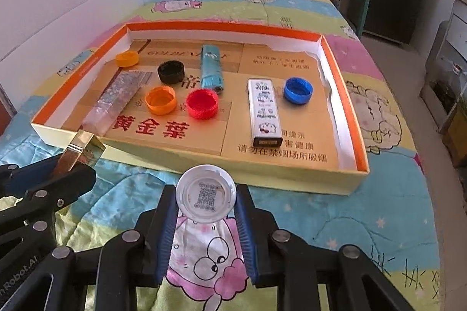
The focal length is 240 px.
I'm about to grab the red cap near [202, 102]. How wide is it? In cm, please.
3.1 centimeters.

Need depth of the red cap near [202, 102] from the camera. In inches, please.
9.1 inches.

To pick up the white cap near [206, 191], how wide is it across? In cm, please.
3.0 centimeters.

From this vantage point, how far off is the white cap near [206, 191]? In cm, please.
11.9 centimeters.

